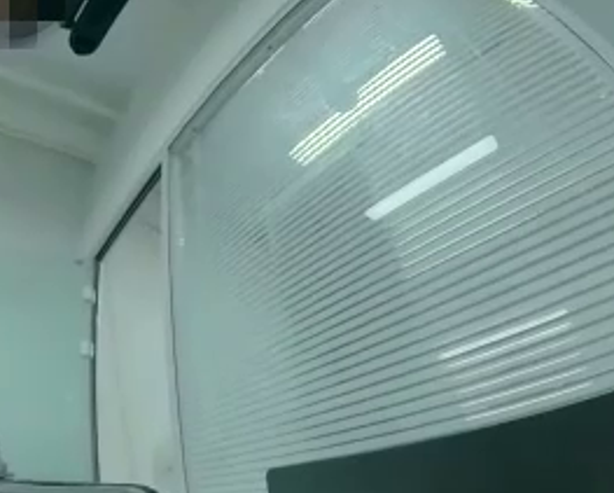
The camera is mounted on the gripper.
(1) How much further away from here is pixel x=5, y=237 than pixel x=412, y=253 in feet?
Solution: about 3.3 feet
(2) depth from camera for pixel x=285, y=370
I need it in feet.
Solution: about 2.3 feet
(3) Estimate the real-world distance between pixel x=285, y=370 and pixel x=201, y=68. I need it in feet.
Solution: about 4.6 feet
